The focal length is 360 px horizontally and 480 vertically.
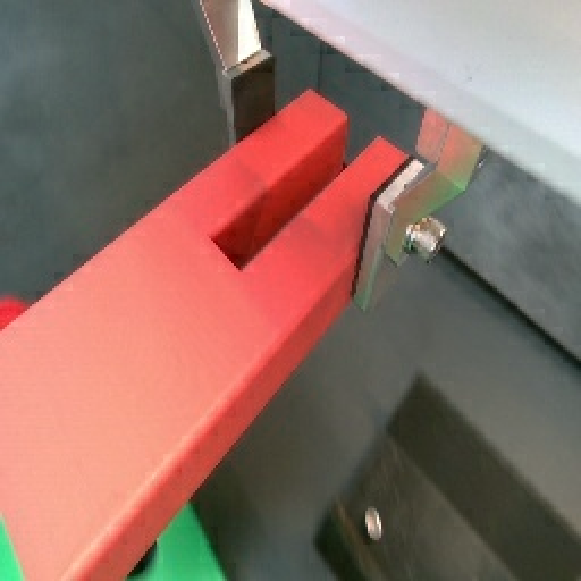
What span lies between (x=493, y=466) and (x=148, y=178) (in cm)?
30.2

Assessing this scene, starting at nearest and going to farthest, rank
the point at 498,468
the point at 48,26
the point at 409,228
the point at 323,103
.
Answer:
1. the point at 409,228
2. the point at 323,103
3. the point at 498,468
4. the point at 48,26

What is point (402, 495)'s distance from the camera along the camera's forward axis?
0.234 meters

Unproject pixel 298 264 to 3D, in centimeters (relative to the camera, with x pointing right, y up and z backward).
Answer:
(0.5, 0.7, -12.0)

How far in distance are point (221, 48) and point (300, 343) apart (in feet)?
0.293

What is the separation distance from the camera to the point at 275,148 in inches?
5.85

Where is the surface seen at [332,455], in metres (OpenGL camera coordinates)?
(0.035, -0.086, -0.252)

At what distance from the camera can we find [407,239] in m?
0.113

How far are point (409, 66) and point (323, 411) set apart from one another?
0.220 m

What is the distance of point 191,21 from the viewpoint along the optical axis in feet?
1.029

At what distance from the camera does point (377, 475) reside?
0.787ft

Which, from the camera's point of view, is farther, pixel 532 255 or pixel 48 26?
pixel 532 255

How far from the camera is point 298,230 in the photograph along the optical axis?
0.416 feet

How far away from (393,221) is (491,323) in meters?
0.252

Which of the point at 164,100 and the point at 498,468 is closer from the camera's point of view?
the point at 498,468

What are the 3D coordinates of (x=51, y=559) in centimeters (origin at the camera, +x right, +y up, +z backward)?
(-5.2, -4.4, -7.8)

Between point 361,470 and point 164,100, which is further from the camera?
point 164,100

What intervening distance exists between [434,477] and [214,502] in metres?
0.148

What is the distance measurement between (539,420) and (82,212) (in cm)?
37.3

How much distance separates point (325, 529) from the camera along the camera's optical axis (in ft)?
0.754

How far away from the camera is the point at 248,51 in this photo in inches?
5.57

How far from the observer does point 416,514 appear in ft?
0.753

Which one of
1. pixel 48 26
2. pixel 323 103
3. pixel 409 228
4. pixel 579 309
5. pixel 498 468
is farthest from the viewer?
pixel 579 309
